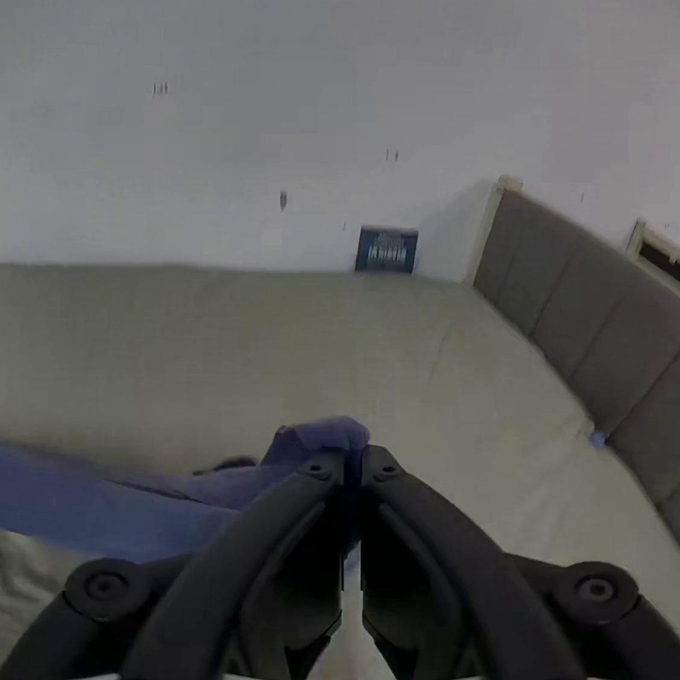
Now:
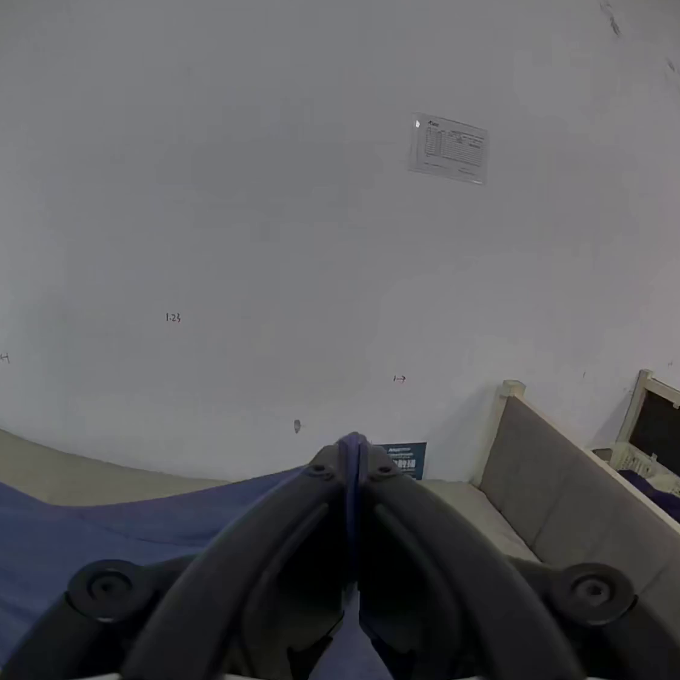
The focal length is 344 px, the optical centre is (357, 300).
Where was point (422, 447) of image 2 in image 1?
[413, 237]
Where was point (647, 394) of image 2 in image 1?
[644, 244]
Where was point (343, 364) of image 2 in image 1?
[334, 131]
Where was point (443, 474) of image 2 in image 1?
[436, 270]
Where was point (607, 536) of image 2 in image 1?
[619, 311]
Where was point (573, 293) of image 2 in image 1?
[574, 109]
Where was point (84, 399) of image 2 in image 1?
[63, 194]
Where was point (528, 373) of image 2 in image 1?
[526, 179]
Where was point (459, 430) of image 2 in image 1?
[452, 226]
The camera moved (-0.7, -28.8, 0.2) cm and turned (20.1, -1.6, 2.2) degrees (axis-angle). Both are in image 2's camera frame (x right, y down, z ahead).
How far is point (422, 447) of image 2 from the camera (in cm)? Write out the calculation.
Match in image 1: (413, 237)
Lens distortion: too large to triangulate
Estimated depth: about 99.6 cm
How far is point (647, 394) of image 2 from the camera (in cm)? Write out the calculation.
Match in image 1: (644, 244)
Lens distortion: too large to triangulate
Estimated depth: about 115.0 cm
